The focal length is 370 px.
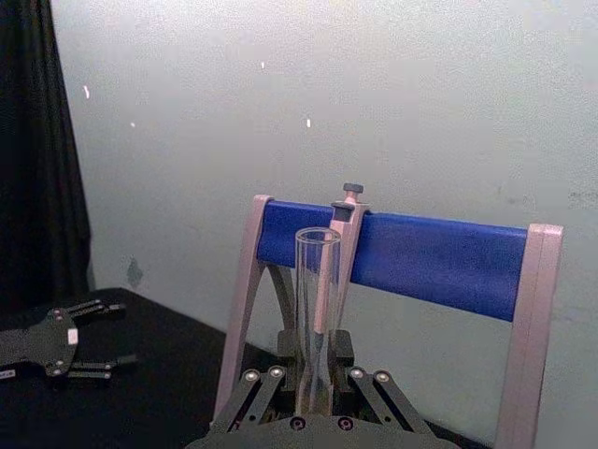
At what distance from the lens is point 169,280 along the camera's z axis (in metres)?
0.762

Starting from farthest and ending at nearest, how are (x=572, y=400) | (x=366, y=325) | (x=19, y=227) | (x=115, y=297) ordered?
(x=19, y=227), (x=115, y=297), (x=366, y=325), (x=572, y=400)

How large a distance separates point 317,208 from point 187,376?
1.107 feet

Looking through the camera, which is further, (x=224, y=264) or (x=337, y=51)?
(x=224, y=264)

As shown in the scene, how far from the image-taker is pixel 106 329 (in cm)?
67.5

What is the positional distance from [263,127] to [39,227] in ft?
2.357

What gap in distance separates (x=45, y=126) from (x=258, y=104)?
2.110 feet

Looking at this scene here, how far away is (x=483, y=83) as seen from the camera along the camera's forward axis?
1.191 ft

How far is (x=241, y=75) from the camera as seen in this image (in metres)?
0.554

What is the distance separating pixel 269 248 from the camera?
1.338 ft

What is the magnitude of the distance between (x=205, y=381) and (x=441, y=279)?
384 millimetres

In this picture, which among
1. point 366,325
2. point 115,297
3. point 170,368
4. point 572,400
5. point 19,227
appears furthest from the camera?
point 19,227

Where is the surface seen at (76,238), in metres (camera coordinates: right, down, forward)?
(-0.557, 0.036, 0.923)

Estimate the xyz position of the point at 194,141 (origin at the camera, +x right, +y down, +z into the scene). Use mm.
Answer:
(-179, -146, 644)

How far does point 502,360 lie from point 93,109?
0.915 meters

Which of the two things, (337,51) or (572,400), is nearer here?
(572,400)

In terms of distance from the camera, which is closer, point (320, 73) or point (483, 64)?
point (483, 64)

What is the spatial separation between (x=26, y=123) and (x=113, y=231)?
0.341m

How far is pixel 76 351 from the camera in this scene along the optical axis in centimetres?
35.9

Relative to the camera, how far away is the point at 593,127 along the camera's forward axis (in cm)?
31.8

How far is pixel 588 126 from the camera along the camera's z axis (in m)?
0.320

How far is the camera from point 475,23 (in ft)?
1.178

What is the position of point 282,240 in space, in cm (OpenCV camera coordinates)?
(-1.5, 1.7, 39.9)
